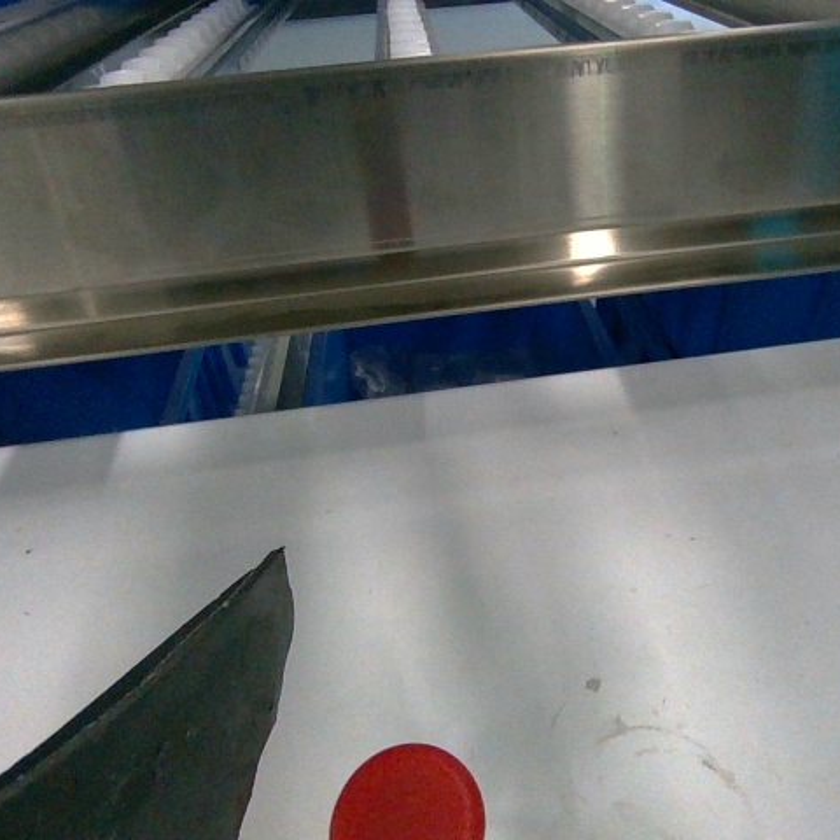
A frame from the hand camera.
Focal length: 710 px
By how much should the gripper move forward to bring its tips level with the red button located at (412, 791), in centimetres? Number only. 2.8
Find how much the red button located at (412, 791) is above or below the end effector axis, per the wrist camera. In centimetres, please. down by 9.0
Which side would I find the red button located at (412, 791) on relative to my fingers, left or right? left
